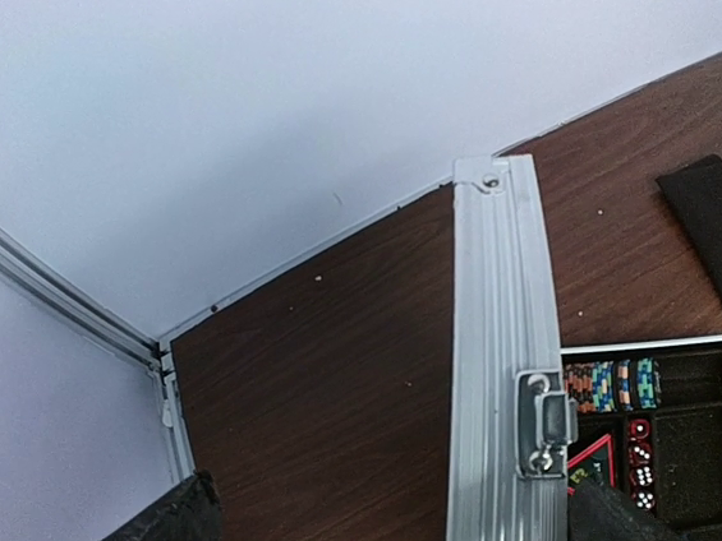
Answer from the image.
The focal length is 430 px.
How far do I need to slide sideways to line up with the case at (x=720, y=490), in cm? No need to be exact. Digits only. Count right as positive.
26
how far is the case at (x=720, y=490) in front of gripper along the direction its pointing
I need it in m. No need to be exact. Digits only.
0.09
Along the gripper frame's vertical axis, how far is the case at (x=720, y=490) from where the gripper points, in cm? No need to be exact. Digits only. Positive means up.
-16
